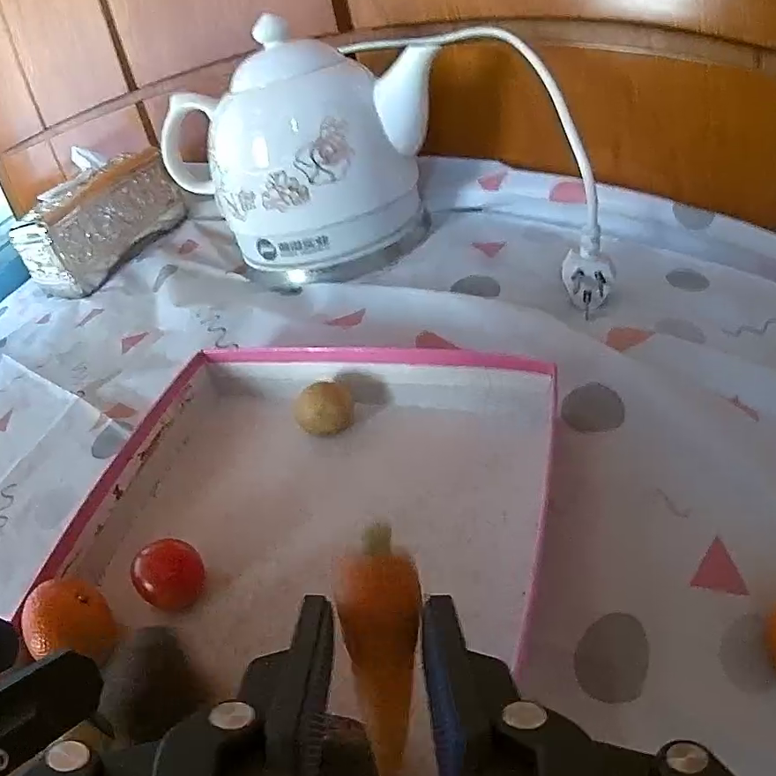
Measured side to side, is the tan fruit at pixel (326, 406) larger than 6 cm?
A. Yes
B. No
B. No
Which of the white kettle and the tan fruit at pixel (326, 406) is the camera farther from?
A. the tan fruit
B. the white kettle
B. the white kettle
